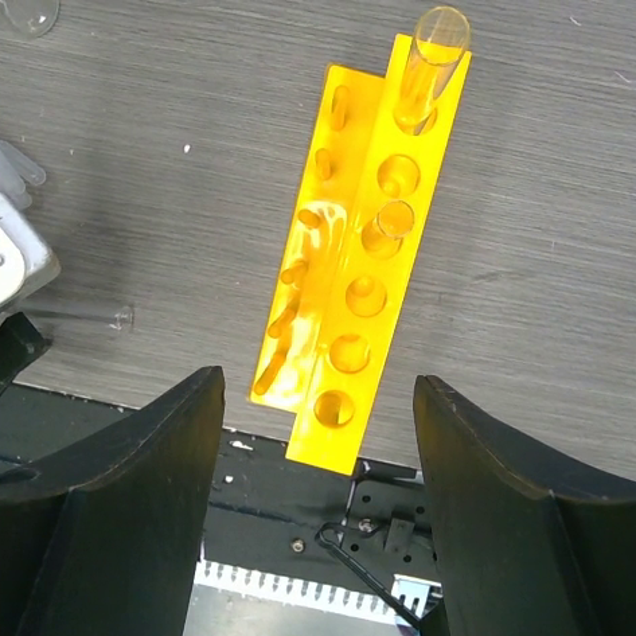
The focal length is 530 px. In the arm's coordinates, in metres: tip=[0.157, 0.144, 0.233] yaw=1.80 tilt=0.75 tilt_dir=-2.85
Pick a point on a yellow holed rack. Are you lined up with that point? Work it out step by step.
Yellow holed rack: at (346, 269)
Going straight down, the gripper lands at: (336, 325)
Gap right in the image ≈ 0.005 m
Gap up in the image ≈ 0.029 m
Image right, in the arm's axes = (cos(yaw), sin(yaw)) = (cos(1.80), sin(1.80)) = (-0.227, 0.974)
Image up, in the arm's axes = (-sin(yaw), cos(yaw)) = (-0.974, -0.227)
Move = gap right × image right + gap up × image up = 0.005 × (-0.227, 0.974) + 0.029 × (-0.974, -0.227) = (-0.029, -0.002) m
Target = tip + move = (0.157, 0.144) + (-0.029, -0.002) = (0.128, 0.142) m
Distance to move = √((-0.029)² + (-0.002)²) = 0.029 m
Lined up (within 0.02 m)? 0.029 ≥ 0.02, so no
